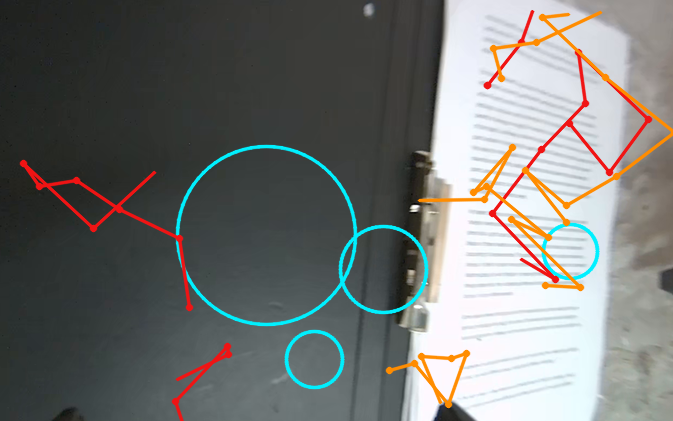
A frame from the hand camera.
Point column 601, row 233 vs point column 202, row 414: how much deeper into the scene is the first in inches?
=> 7.7
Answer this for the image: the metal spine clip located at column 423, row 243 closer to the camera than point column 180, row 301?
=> Nope.
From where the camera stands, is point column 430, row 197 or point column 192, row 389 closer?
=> point column 192, row 389
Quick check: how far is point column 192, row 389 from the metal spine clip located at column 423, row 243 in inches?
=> 5.9
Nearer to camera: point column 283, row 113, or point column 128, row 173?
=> point column 128, row 173
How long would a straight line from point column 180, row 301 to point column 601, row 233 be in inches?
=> 13.8
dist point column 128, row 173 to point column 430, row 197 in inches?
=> 6.7
